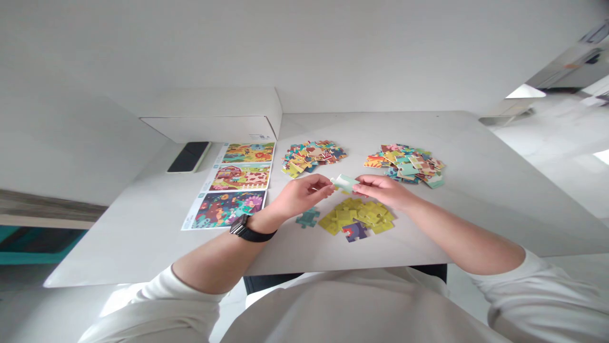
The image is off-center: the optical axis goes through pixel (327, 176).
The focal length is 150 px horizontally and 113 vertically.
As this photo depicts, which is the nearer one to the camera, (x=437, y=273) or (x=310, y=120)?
(x=437, y=273)

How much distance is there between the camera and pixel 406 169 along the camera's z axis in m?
0.438

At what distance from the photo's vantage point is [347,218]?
0.359m

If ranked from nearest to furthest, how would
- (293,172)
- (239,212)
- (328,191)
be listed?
(328,191) < (239,212) < (293,172)

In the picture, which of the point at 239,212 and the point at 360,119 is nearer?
the point at 239,212

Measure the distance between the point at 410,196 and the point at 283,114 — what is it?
64.6 cm

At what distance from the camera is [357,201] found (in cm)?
39.2

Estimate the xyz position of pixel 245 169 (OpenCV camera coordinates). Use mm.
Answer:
(-252, -28, 461)

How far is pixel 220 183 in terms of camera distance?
430mm

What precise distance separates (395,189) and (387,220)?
127 mm

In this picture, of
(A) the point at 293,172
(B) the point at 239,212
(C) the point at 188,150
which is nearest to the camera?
(B) the point at 239,212

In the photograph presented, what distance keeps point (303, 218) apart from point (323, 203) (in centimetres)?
7.0

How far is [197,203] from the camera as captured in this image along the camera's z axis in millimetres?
392

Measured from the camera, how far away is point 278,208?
0.269 m

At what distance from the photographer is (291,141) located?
529mm

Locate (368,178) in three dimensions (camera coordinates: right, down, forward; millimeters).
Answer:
(88, 8, 321)

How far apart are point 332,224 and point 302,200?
13.7 centimetres

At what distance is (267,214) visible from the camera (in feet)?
0.875

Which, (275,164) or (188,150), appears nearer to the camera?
(275,164)

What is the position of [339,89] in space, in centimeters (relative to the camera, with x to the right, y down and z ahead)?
(5.0, -47.2, 61.9)

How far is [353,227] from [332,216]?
60 millimetres

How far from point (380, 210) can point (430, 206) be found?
115 mm

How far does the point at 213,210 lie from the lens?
0.377 metres
